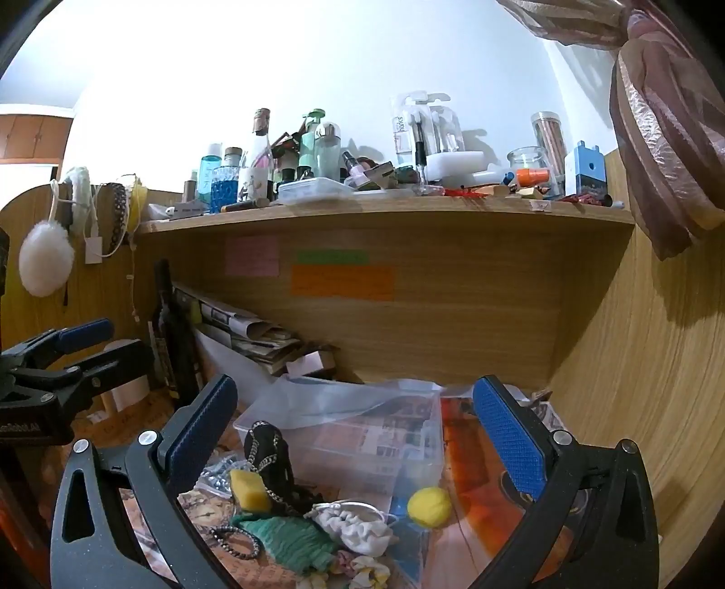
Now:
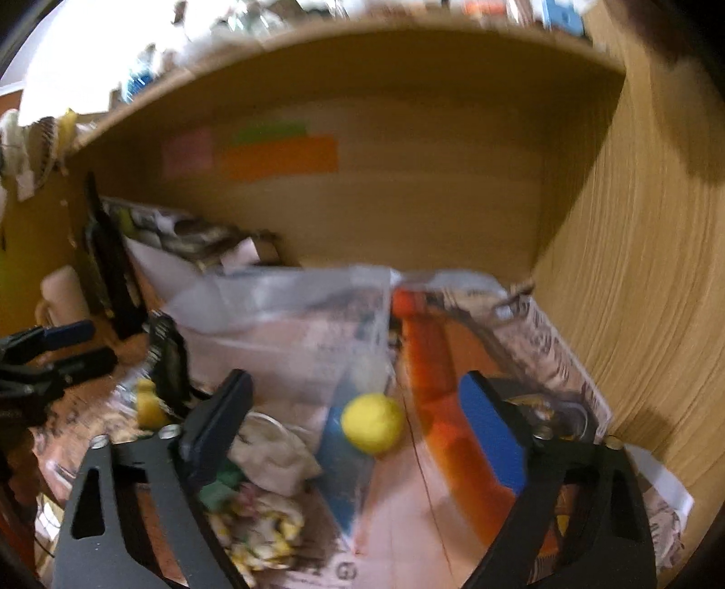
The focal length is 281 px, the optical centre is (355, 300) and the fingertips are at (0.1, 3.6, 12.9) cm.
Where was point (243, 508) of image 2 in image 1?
[339, 567]
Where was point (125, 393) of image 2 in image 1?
[211, 476]
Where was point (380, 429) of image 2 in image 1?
[437, 511]
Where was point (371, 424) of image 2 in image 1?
[430, 508]
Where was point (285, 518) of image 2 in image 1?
[377, 571]
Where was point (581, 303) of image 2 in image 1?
[585, 411]
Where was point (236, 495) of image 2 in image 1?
[336, 559]
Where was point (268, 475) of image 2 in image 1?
[368, 543]
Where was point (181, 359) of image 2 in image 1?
[286, 460]
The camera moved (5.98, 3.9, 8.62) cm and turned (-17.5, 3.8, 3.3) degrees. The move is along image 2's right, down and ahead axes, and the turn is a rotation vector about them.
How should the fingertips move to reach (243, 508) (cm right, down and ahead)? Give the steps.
In image 1: (339, 567)
Lens distortion: too large to triangulate
Depth by eye ~ 13.6 cm
Right of the camera ~ -7.4 cm
Down from the camera ~ 13.7 cm
From the fingertips = (right, down, depth) - fingertips = (-7.4, 13.7, 13.6) - (0.1, 3.6, 12.9) = (-7.5, 10.1, 0.7) cm
Would closing now pinch that exact spot? no
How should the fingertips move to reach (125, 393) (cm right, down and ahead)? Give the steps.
In image 1: (211, 476)
Lens distortion: too large to triangulate
Depth by eye ~ 20.7 cm
Right of the camera ~ -24.1 cm
Down from the camera ~ 9.7 cm
From the fingertips = (right, down, depth) - fingertips = (-24.1, 9.7, 20.7) - (0.1, 3.6, 12.9) = (-24.2, 6.1, 7.8) cm
Would closing now pinch that exact spot? no
